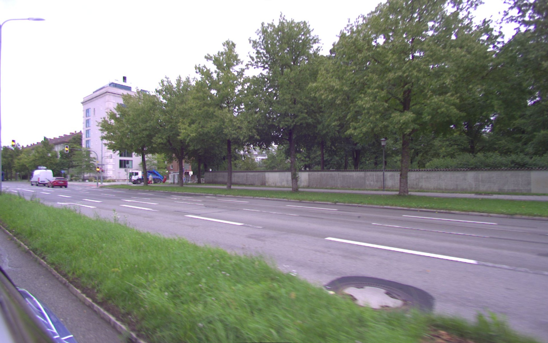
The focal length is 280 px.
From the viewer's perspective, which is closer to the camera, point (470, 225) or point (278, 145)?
point (470, 225)

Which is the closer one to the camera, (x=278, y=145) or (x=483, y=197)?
(x=483, y=197)

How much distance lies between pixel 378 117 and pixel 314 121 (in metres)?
8.19

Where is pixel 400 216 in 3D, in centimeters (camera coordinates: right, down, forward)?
(513, 175, 1114)

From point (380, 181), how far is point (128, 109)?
1210 inches

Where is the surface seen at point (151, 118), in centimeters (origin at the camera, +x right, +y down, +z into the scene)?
(-1229, -522, 2958)

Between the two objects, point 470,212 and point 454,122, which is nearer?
point 470,212

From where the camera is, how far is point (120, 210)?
482 inches

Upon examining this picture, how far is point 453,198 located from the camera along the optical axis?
16.1m

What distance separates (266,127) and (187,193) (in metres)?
11.0

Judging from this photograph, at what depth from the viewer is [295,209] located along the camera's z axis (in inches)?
536

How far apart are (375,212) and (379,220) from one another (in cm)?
269

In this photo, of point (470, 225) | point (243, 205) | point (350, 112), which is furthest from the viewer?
point (350, 112)

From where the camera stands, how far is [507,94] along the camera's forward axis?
13.5 m

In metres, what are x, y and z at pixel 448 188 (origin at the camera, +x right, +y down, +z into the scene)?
(15.72, 1.51, 25.07)

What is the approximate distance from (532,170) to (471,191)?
6143 mm

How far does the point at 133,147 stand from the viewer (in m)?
32.2

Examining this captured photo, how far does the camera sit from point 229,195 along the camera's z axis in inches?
910

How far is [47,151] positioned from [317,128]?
245 ft

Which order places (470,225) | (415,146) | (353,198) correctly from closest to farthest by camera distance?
(470,225) < (353,198) < (415,146)

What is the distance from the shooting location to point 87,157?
224 feet

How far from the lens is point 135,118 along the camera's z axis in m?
34.6

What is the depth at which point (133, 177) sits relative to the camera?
63.0 m
